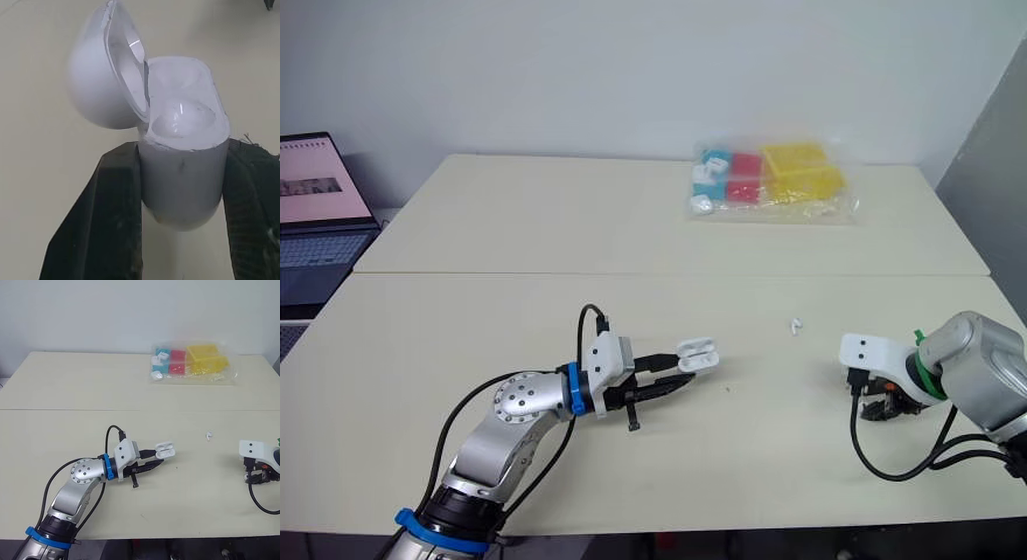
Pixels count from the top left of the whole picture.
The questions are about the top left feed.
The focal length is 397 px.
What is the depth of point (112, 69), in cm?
8.1
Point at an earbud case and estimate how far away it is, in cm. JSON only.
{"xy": [179, 135], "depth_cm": 8.4}
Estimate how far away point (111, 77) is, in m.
0.081
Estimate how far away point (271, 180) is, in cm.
7.3
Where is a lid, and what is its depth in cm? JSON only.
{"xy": [99, 68], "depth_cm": 8.1}
